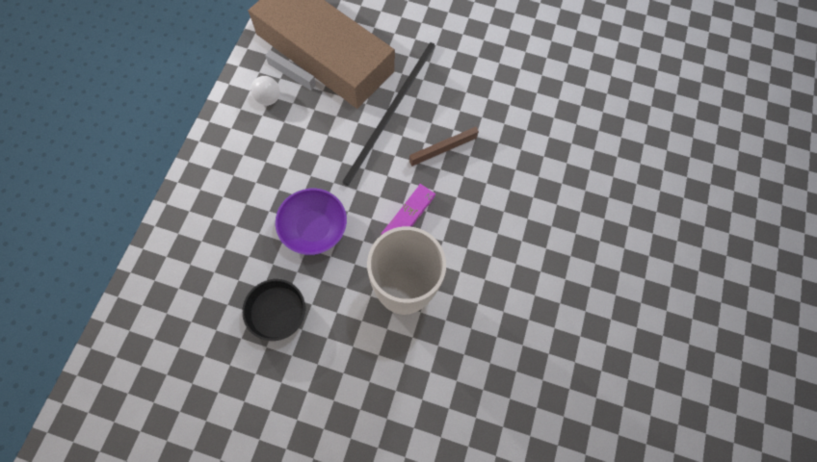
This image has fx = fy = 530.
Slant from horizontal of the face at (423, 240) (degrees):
88°
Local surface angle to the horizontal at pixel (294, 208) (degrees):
39°
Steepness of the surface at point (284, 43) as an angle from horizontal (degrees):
89°
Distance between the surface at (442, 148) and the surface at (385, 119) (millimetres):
93 mm
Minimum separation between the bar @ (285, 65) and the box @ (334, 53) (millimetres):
8 mm
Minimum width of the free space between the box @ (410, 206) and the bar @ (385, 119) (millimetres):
79 mm
